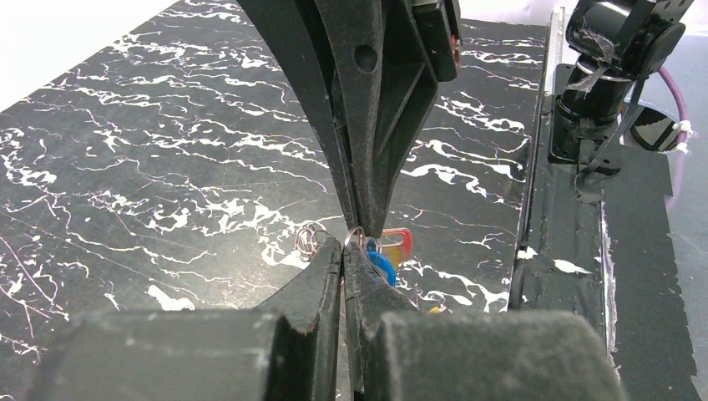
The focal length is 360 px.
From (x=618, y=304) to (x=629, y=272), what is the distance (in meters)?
0.036

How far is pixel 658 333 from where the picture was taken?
0.269 metres

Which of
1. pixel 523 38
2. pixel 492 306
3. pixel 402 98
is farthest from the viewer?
pixel 523 38

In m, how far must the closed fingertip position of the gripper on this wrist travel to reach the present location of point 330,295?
0.061

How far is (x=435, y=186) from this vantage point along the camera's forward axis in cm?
37.7

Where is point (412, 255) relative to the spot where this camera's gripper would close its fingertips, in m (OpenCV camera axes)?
(0.061, 0.028, 0.176)

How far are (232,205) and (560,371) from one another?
1.224ft

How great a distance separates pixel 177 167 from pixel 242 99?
0.459 ft

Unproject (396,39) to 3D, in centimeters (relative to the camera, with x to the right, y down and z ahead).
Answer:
(1.9, -6.4, 13.9)

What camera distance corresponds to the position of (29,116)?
1.646ft

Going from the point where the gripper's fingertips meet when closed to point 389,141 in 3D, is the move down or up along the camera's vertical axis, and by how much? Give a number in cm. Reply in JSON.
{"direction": "up", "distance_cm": 4.6}

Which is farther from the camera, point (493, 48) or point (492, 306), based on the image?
point (493, 48)

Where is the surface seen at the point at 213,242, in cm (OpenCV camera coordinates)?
(-12.9, 3.7, 34.7)

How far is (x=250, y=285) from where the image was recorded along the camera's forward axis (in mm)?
315

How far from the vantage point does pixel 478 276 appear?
0.308 meters

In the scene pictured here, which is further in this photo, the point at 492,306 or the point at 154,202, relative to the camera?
the point at 154,202

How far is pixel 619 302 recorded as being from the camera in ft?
0.938

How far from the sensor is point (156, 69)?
56.4 cm

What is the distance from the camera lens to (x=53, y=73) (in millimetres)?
575

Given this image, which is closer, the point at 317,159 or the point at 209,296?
the point at 209,296

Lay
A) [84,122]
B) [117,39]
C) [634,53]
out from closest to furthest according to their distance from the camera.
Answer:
[634,53] → [84,122] → [117,39]

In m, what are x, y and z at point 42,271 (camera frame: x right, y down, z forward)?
(-0.288, 0.064, 0.336)

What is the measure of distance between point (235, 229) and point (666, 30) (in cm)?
44.0

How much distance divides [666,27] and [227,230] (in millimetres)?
448

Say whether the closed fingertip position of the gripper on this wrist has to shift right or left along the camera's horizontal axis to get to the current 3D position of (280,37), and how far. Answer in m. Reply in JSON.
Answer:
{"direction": "left", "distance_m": 0.020}

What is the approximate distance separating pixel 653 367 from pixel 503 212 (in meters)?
0.159

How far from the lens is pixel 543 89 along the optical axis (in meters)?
0.470
